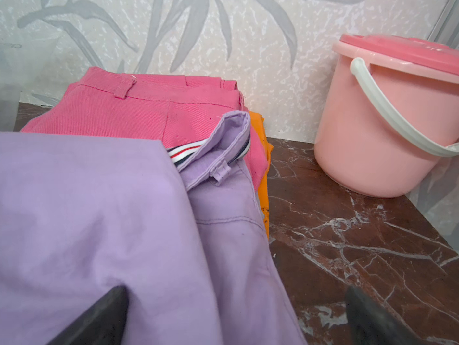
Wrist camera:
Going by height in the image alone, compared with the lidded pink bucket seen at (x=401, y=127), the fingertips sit lower.
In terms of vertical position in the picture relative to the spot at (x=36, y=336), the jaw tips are further up.
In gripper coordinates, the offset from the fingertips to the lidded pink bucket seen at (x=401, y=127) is 7.6 inches to the right, 0.7 inches up and 7.4 inches forward.
